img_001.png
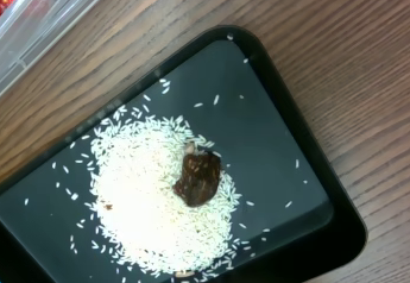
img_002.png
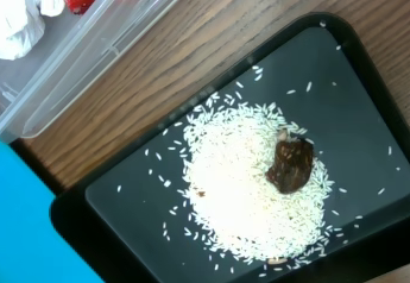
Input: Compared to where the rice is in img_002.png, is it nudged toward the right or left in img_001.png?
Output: Left
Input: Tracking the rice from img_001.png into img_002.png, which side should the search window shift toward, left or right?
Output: Right
